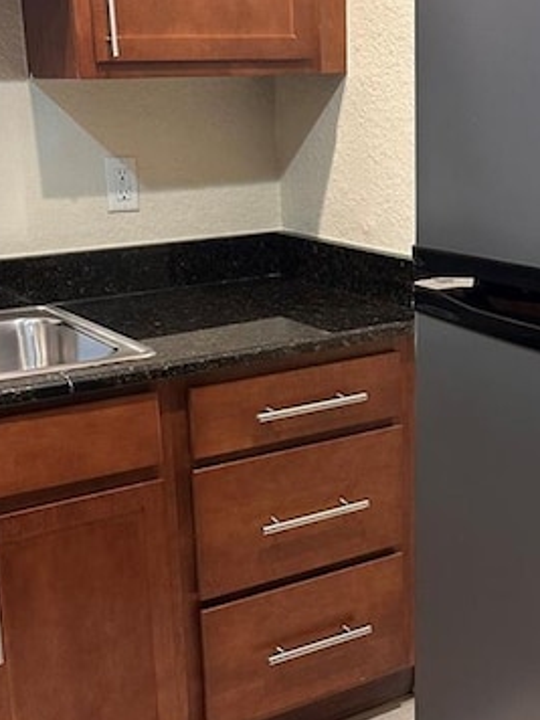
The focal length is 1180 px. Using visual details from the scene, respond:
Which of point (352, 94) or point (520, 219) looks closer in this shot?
point (520, 219)

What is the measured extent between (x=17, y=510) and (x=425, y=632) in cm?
105

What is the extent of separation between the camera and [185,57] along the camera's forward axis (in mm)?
2360

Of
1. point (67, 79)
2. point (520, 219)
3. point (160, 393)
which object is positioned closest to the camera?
point (520, 219)

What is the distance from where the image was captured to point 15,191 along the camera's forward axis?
2.56 meters

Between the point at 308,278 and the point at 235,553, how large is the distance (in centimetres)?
82

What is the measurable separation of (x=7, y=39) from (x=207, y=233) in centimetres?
62

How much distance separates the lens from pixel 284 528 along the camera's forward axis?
229 cm

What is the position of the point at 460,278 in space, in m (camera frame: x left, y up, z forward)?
(-0.17, 0.07, 1.03)

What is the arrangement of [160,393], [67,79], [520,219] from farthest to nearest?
[67,79] > [160,393] > [520,219]

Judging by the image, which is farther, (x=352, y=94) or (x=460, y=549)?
(x=352, y=94)

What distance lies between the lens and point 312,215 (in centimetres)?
279

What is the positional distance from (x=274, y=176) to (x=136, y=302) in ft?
1.63

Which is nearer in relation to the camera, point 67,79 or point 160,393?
point 160,393

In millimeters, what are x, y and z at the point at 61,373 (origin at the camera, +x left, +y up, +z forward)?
(349, -23, 2019)

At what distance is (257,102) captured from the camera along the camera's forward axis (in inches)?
112

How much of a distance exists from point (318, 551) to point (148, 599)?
1.23 ft

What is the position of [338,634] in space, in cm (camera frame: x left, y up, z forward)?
(-14, -57, 241)

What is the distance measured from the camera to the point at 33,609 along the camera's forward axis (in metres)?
2.04

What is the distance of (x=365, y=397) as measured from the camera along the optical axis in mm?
2325

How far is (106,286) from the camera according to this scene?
2676 millimetres

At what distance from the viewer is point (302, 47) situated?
250cm

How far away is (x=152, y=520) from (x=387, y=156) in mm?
937
